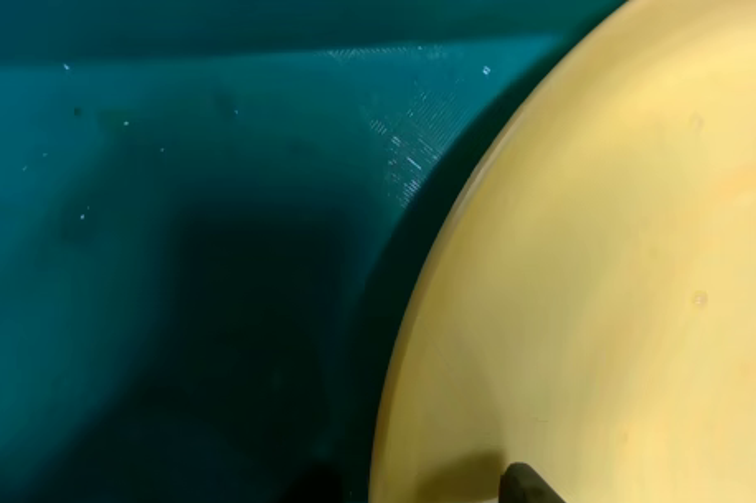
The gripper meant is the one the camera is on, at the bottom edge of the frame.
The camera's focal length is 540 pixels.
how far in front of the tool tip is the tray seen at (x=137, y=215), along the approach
12 mm.
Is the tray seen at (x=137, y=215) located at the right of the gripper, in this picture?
No.
